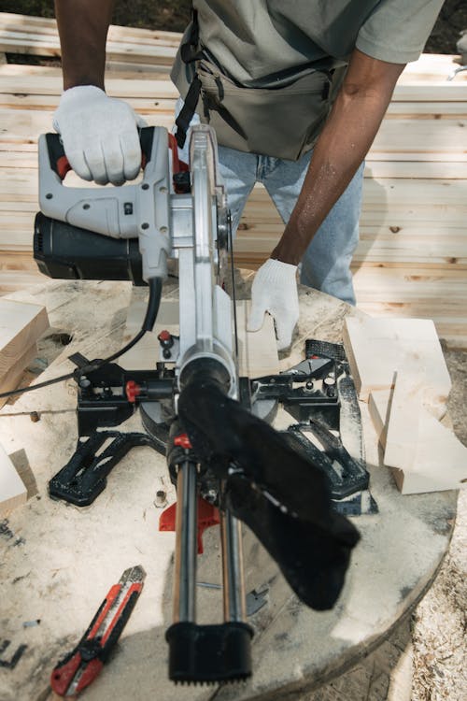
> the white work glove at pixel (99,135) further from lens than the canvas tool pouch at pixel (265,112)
No.
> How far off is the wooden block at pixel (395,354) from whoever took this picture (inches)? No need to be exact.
54 inches.
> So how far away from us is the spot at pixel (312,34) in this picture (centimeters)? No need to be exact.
138 centimeters.
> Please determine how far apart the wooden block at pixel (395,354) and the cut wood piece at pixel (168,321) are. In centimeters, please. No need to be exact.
35 centimeters.
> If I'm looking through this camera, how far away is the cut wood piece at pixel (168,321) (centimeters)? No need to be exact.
144 centimeters.
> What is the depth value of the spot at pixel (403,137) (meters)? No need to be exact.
1.95 meters.
